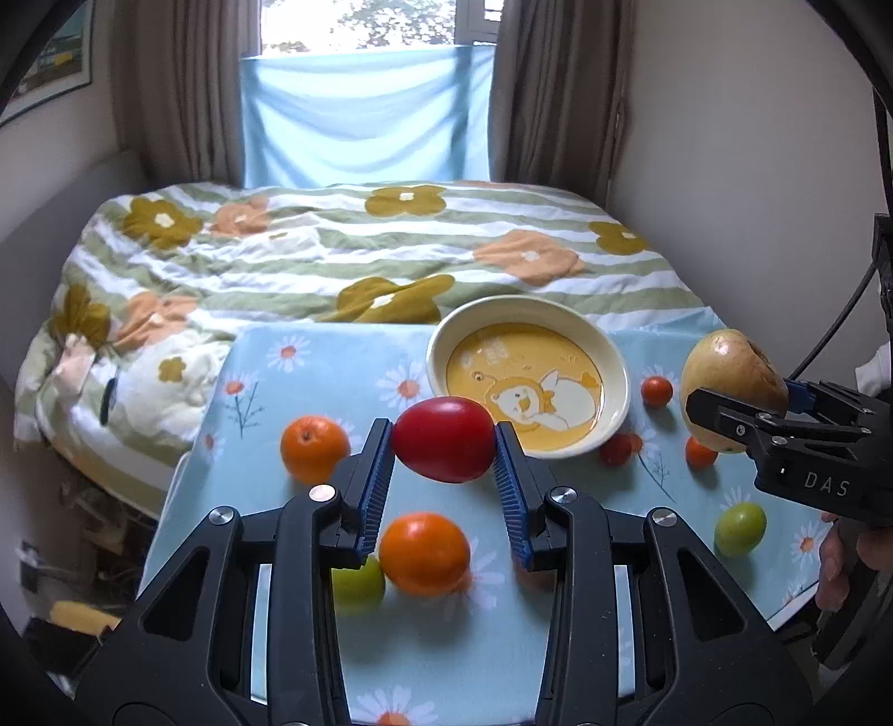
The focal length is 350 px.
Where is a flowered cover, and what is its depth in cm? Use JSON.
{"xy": [172, 271], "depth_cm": 74.8}
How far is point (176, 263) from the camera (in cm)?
76.8
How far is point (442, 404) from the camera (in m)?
0.112
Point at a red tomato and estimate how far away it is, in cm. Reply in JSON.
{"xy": [445, 437], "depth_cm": 10.5}
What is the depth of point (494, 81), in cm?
106.8
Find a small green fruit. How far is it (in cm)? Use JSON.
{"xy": [358, 591], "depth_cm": 16.0}
